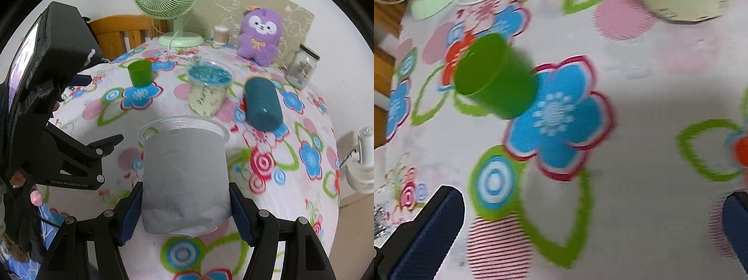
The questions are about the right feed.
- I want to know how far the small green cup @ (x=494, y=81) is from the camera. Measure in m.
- 0.201m.
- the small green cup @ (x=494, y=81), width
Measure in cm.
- 4.7cm.
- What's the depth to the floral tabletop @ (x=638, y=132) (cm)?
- 18.7cm.
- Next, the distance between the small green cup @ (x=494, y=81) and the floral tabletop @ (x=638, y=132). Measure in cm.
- 10.0cm.
